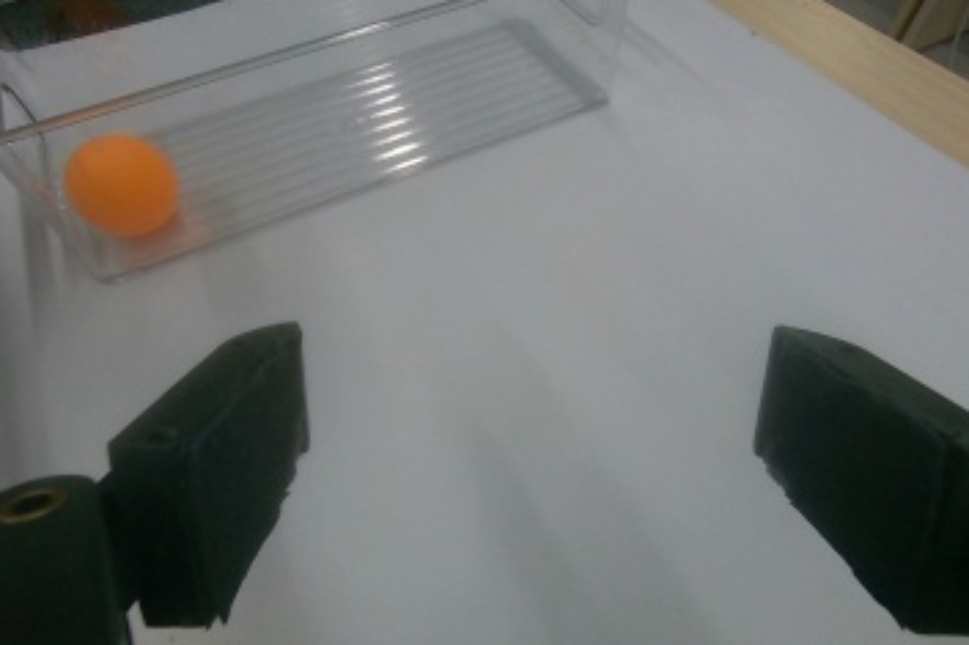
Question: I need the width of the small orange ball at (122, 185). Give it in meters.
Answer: 0.043

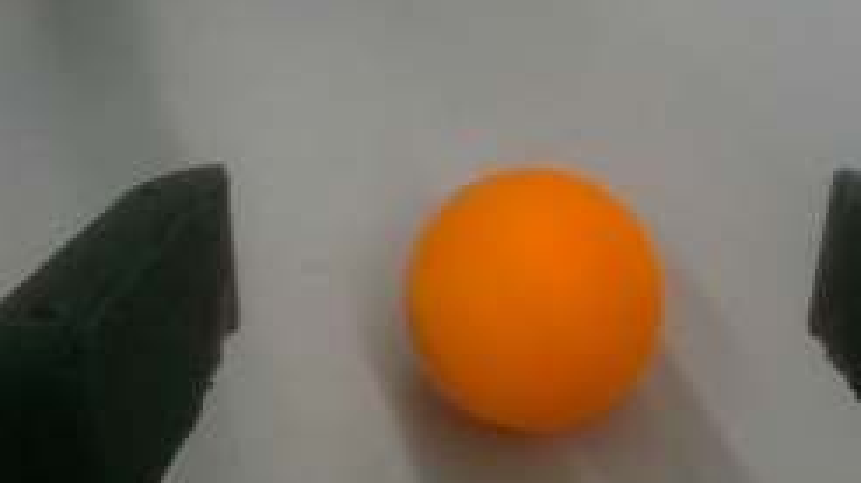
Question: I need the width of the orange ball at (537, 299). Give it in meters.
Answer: 0.039

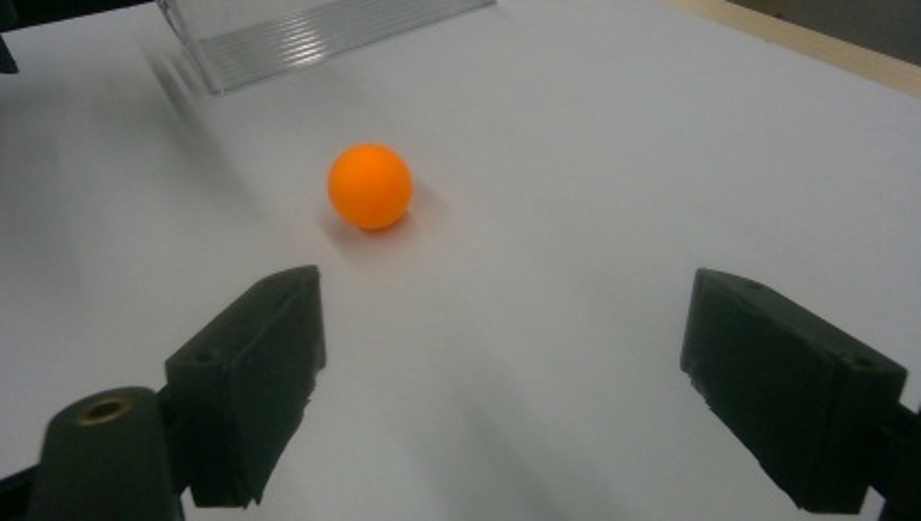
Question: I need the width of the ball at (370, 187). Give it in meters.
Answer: 0.040

